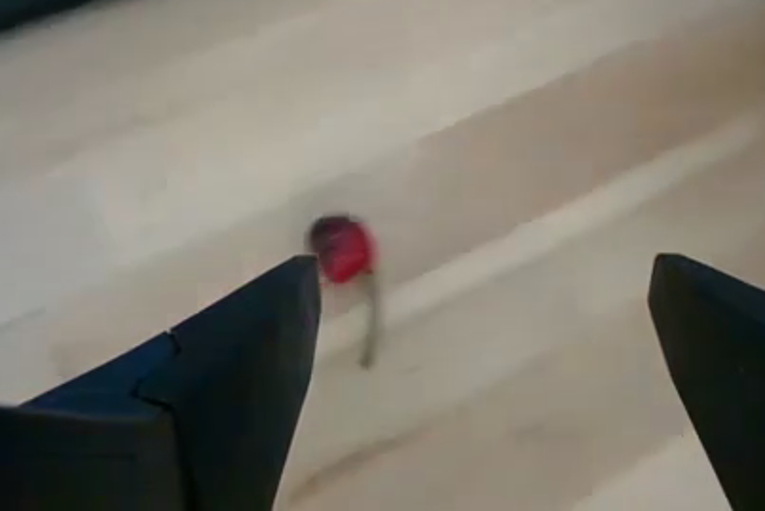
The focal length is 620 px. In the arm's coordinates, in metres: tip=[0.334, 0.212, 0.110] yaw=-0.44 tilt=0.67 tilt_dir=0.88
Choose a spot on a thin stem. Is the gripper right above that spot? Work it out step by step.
Thin stem: at (374, 325)
Spot straight below the gripper: (379, 325)
Gap right in the image ≈ -0.002 m
Gap up in the image ≈ 0.000 m
Image right, in the arm's axes = (cos(yaw), sin(yaw)) = (cos(-0.44), sin(-0.44)) = (0.905, -0.426)
Image up, in the arm's axes = (-sin(yaw), cos(yaw)) = (0.426, 0.905)
Move = gap right × image right + gap up × image up = -0.002 × (0.905, -0.426) + 0.000 × (0.426, 0.905) = (-0.002, 0.001) m
Target = tip + move = (0.334, 0.212) + (-0.002, 0.001) = (0.332, 0.213) m
Distance to move = √((-0.002)² + 0.001²) = 0.002 m
Lined up (within 0.02 m)? 0.002 < 0.02, so yes
